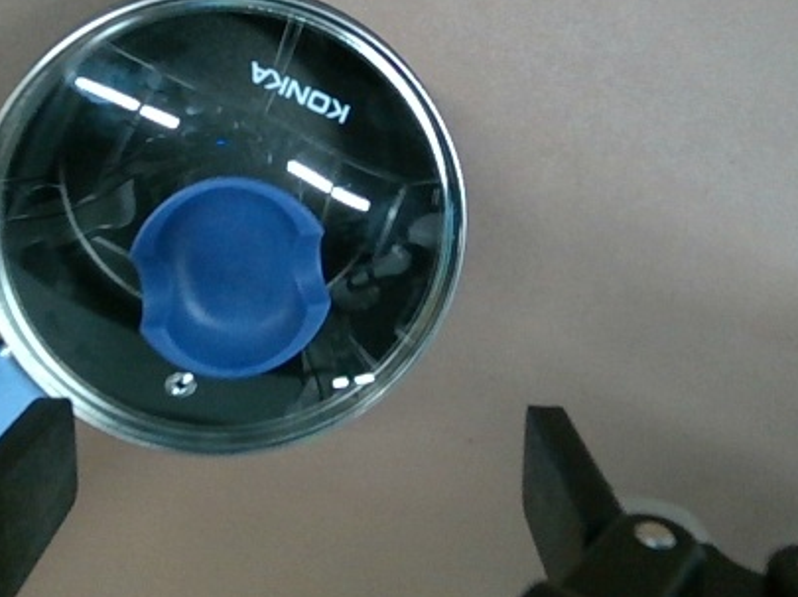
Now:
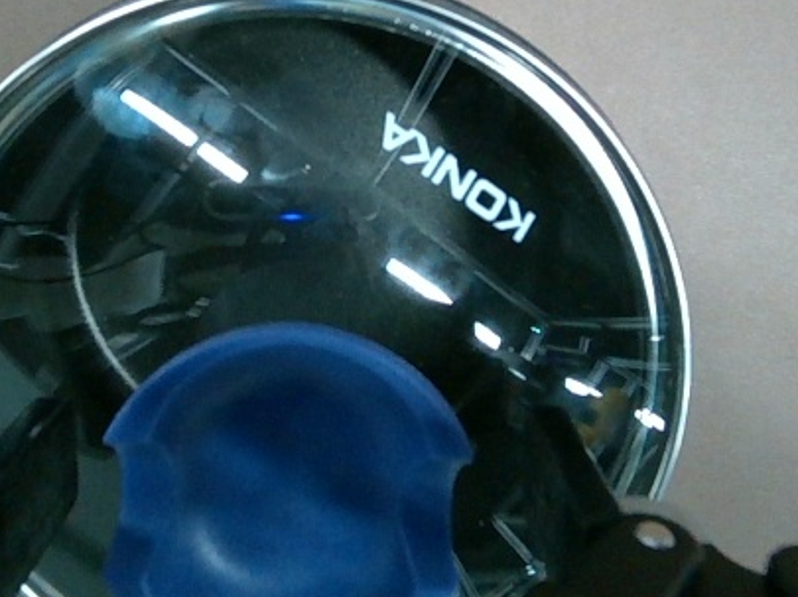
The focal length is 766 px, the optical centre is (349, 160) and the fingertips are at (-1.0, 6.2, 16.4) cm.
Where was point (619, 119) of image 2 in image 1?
[428, 41]
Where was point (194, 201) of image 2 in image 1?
[149, 144]
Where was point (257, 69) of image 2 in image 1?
[171, 48]
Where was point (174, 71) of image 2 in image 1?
[119, 60]
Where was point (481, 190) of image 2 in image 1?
[315, 96]
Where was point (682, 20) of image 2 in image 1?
out of view
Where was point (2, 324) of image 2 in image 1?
[25, 252]
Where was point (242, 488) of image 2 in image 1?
[206, 282]
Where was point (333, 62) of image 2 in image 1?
[223, 34]
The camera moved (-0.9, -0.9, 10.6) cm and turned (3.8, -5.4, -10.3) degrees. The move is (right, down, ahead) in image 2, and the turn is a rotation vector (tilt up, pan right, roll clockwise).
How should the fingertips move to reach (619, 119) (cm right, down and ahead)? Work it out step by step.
In image 1: (428, 41)
Lens distortion: small
Without the rotation = (428, 41) rotated by (-3.8, 5.4, 10.3) degrees = (516, 114)
Shift in x = 516 - 619 = -103 px
Pixels from centre = 516 - 349 = 167 px
Depth = (focal length * move right - pixels from centre * move ahead) / shift = (766 * (-0.9) - 167 * 10.6) / (-103) = (-689.4 - 1770.2) / (-103) = -2459.6 / (-103) = 23.9 cm
Right of the camera = (x - centre x) * depth / focal length = (619 - 349) * 23.9 / 766 = 8.4 cm
Down from the camera = (y - centre y) * depth / focal length = (119 - 160) * 23.9 / 766 = -1.3 cm
Offset = (right, down, depth) - fingertips = (8.4, -1.3, 23.9) - (-1.0, 6.2, 16.4) = (9.4, -7.5, 7.5) cm
Would closing now pinch that exact spot? no
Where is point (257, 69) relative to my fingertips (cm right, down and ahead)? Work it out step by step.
In image 1: (171, 48)
Lens distortion: small, but there's too little parallax to triangulate reliably
Depth ~ 18.2 cm
Right of the camera = (x - centre x) * depth / focal length = (257 - 349) * 18.2 / 766 = -2.2 cm
Down from the camera = (y - centre y) * depth / focal length = (69 - 160) * 18.2 / 766 = -2.2 cm
Offset = (right, down, depth) - fingertips = (-2.2, -2.2, 18.2) - (-1.0, 6.2, 16.4) = (-1.2, -8.4, 1.8) cm
Would closing now pinch that exact spot? no
